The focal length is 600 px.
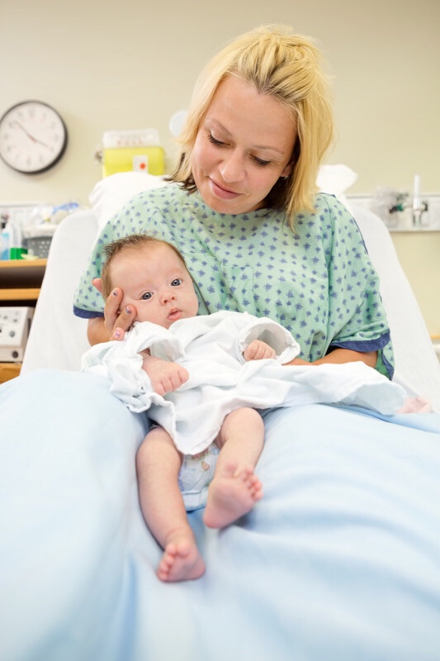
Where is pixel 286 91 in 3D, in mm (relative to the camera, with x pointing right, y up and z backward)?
(132, 470, -1176)

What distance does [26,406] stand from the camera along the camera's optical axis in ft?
2.43

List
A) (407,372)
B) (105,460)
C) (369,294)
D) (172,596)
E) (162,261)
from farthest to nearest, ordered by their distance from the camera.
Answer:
1. (407,372)
2. (369,294)
3. (162,261)
4. (105,460)
5. (172,596)

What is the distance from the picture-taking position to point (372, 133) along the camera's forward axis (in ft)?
10.1

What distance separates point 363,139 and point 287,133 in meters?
2.03

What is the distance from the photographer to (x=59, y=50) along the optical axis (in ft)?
10.5

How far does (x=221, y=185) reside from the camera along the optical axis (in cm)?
122

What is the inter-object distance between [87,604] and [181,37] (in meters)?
3.18

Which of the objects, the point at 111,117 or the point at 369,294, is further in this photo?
the point at 111,117

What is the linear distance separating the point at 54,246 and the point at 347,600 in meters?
1.58

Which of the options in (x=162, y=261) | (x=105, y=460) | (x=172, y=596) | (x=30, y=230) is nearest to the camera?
(x=172, y=596)

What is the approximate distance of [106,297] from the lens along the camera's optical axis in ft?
3.92

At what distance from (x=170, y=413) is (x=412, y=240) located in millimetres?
2503

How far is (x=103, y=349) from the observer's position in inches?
41.0

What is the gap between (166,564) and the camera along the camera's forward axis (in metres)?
0.61

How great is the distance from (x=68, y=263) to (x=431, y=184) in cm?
204

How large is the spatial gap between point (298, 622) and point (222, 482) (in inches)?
7.4

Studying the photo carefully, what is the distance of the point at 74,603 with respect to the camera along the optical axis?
48 centimetres

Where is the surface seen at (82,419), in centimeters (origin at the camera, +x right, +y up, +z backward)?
(-17, -11, -73)

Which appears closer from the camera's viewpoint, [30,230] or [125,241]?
[125,241]

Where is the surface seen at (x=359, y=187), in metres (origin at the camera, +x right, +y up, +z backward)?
(0.72, 0.74, -3.08)

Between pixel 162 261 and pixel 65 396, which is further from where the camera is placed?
pixel 162 261

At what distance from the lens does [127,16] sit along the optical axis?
317 cm
